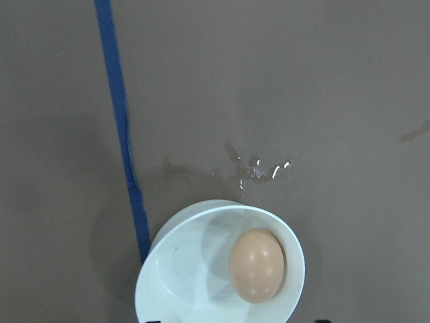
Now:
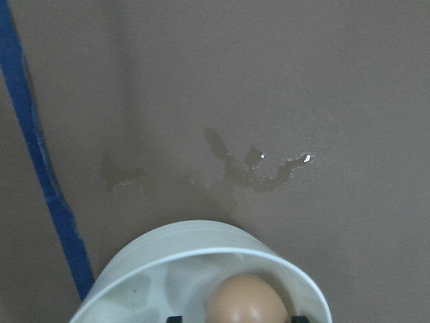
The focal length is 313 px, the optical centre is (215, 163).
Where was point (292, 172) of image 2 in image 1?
[278, 171]
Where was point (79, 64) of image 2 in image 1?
[156, 103]
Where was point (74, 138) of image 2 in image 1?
[148, 147]
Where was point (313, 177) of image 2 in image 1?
[291, 175]
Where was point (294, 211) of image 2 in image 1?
[279, 198]
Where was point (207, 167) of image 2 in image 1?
[225, 166]
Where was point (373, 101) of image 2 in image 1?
[327, 128]
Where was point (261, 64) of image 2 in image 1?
[259, 105]
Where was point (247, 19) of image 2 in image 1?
[252, 79]
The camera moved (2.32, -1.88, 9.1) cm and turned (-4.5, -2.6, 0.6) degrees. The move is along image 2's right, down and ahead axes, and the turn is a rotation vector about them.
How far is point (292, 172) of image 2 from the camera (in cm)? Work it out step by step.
Same point in image 1: (278, 171)
Lens distortion: small
Corrected for the turn = (278, 171) rotated by (4.5, 2.6, -0.6) degrees = (293, 146)
Shift in y = 146 − 172 = -26 px
Pixels from centre = 146 − 163 = -17 px
Depth = (focal length × move down − pixels from centre × move ahead) ÷ shift = (313 × (-1.88) − (-17) × 9.1) ÷ (-26) = (-588.44 − (-154.7)) ÷ (-26) = -433.74 ÷ (-26) = 16.7 cm
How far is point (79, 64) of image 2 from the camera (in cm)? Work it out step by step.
Same point in image 1: (156, 103)
Lens distortion: small
Corrected for the turn = (156, 103) rotated by (4.5, 2.6, -0.6) degrees = (169, 78)
Shift in x = 169 − 79 = 90 px
Pixels from centre = 169 − 215 = -46 px
Depth = (focal length × move right − pixels from centre × move ahead) ÷ shift = (313 × 2.32 − (-46) × 9.1) ÷ 90 = (726.16 − (-418.6)) ÷ 90 = 1144.76 ÷ 90 = 12.7 cm
